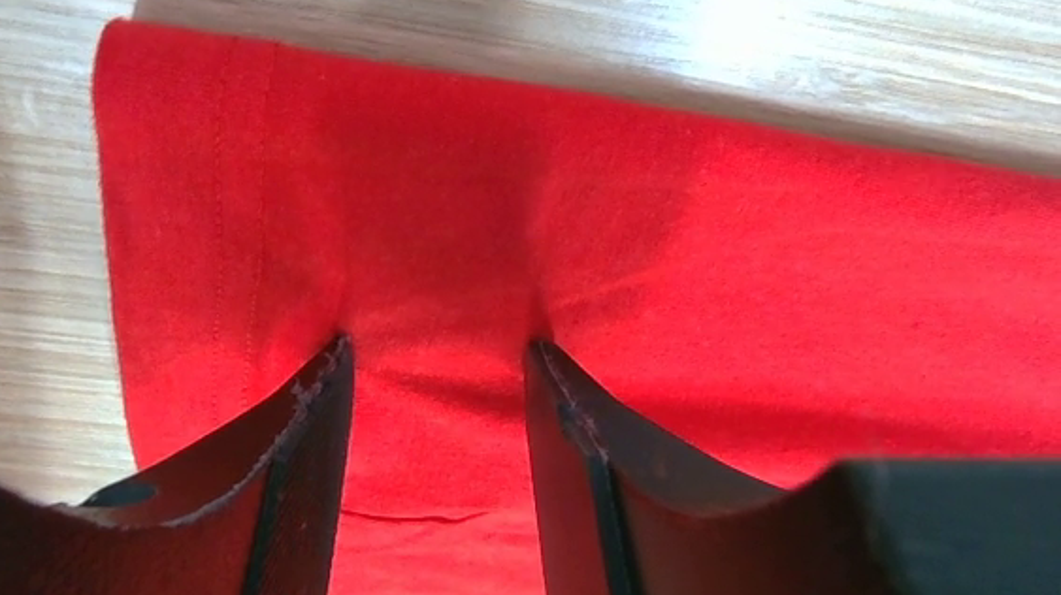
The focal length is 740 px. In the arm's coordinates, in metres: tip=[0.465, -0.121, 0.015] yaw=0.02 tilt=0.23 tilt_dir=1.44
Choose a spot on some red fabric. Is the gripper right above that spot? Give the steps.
Red fabric: pixel (794, 300)
Spot straight below the gripper: (443, 348)
Gap right in the picture ≈ 0.068 m
Gap up in the picture ≈ 0.013 m
Picture right, in the arm's axes = (cos(yaw), sin(yaw)) = (cos(0.02), sin(0.02)) = (1.000, 0.020)
Picture up, in the arm's axes = (-sin(yaw), cos(yaw)) = (-0.020, 1.000)
Move = gap right × picture right + gap up × picture up = 0.068 × (1.000, 0.020) + 0.013 × (-0.020, 1.000) = (0.068, 0.014) m
Goal = tip + move = (0.465, -0.121) + (0.068, 0.014) = (0.533, -0.107) m
Distance to move = √(0.068² + 0.014²) = 0.069 m
Lined up (within 0.02 m)? 0.069 ≥ 0.02, so no
